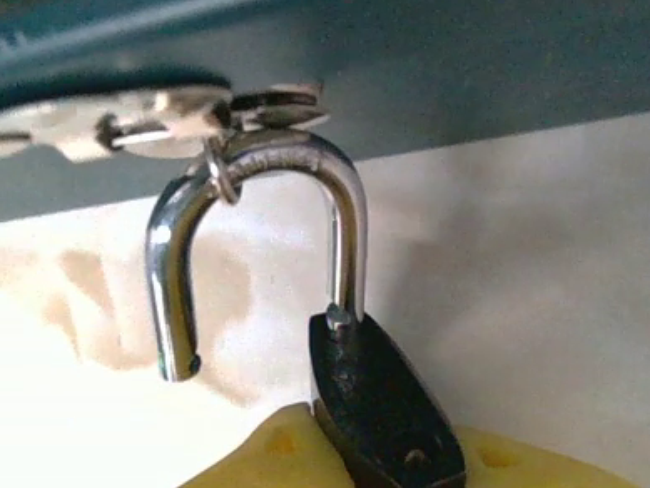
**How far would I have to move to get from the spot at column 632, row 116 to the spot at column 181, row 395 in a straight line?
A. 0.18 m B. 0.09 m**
B

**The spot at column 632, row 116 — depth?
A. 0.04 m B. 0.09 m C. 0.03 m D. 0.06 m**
B

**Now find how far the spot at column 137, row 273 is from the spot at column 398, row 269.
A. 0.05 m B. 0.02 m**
A

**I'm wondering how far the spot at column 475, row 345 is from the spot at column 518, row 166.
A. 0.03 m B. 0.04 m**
A

